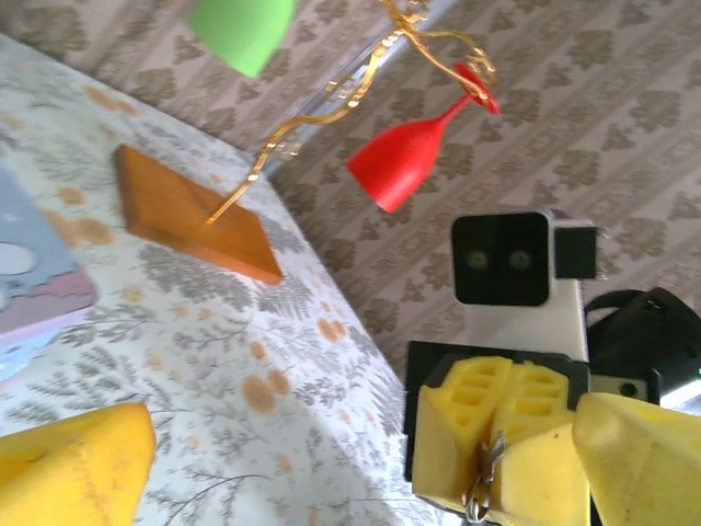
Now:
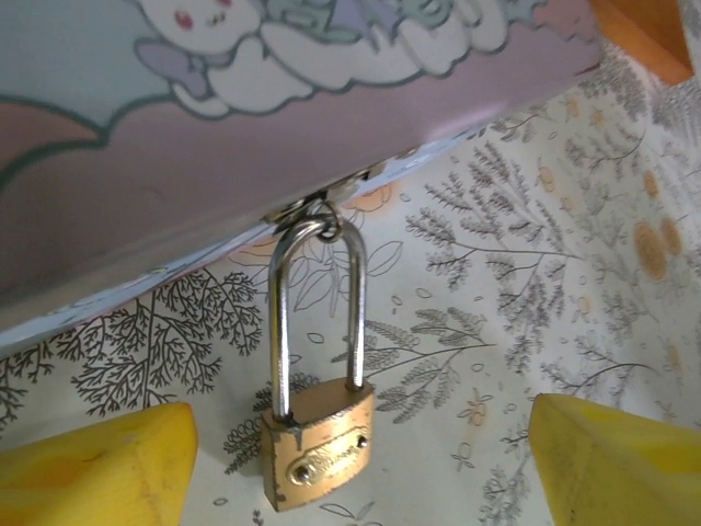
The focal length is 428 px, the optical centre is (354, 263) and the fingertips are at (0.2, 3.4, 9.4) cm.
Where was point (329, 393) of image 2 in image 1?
out of view
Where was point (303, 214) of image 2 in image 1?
out of view
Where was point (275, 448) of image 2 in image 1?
out of view
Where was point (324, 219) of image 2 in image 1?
out of view
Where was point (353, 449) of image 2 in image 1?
out of view
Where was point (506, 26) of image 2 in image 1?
[8, 299]
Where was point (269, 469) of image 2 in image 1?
out of view
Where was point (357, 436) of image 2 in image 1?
out of view
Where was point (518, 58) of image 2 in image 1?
[17, 313]
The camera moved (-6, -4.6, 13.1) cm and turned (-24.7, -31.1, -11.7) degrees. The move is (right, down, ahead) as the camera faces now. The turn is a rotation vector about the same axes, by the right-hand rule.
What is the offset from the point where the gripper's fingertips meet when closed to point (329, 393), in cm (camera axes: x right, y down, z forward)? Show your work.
Same point in image 1: out of view, so can't triangulate
Estimated depth ≈ 11.0 cm
Right of the camera = (x - centre x) × depth / focal length = (329 - 354) × 11.0 / 428 = -0.6 cm
Down from the camera = (y - centre y) × depth / focal length = (393 - 263) × 11.0 / 428 = 3.3 cm
From the fingertips = (right, down, depth) - fingertips = (-0.6, 3.3, 11.0) - (0.2, 3.4, 9.4) = (-0.8, -0.1, 1.6) cm
Between the fingers? maybe
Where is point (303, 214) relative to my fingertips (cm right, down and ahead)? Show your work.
Same point in image 1: out of view, so can't triangulate
Estimated depth ≈ 8.5 cm
Right of the camera = (x - centre x) × depth / focal length = (303 - 354) × 8.5 / 428 = -1.0 cm
Down from the camera = (y - centre y) × depth / focal length = (214 - 263) × 8.5 / 428 = -1.0 cm
From the fingertips = (right, down, depth) - fingertips = (-1.0, -1.0, 8.5) - (0.2, 3.4, 9.4) = (-1.2, -4.4, -0.9) cm
Between the fingers? no
